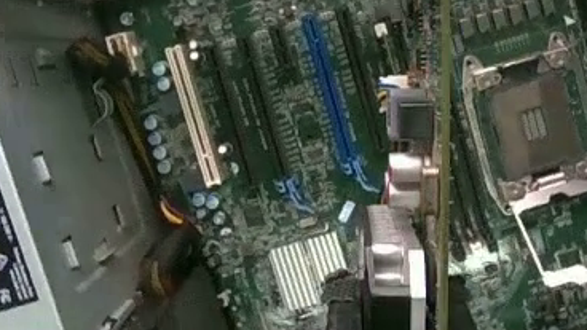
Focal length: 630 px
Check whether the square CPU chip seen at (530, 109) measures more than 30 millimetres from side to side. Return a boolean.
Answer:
true
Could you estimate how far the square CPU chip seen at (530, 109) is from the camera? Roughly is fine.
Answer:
approx. 389 millimetres
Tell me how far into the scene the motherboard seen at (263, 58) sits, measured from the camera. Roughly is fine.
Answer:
approx. 382 millimetres
